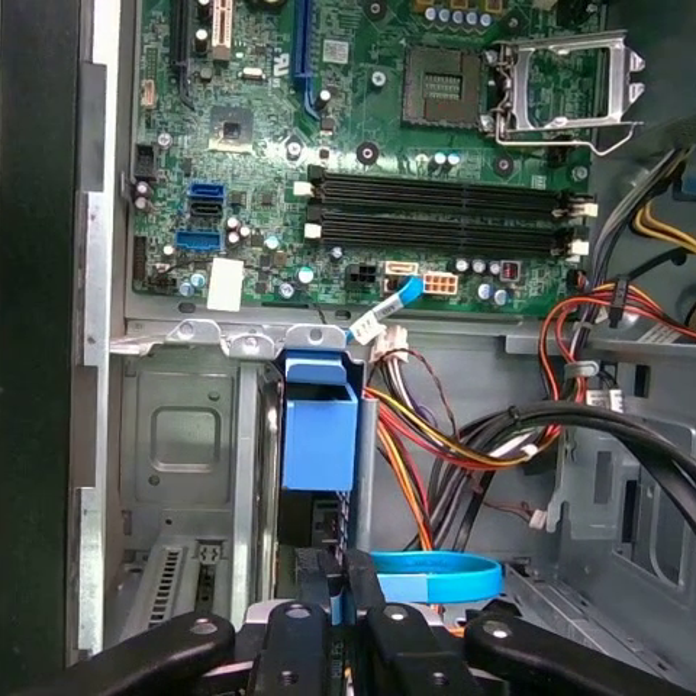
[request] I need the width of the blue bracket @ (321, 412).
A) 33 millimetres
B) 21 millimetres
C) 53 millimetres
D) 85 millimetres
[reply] B
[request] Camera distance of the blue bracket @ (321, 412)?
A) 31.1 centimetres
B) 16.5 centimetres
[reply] B
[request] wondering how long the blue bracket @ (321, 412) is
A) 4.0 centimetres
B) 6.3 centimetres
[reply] A
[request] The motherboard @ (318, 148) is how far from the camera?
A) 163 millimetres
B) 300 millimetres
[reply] B
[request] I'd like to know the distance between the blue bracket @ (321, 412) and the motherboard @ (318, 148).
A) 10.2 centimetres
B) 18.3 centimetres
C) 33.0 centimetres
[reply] B
